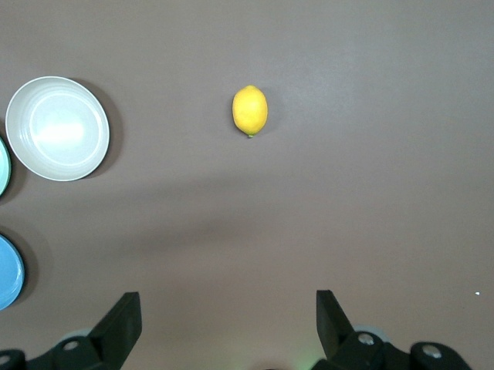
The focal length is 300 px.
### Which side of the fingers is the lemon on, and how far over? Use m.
right by 0.016

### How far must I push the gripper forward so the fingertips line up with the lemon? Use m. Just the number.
0.382

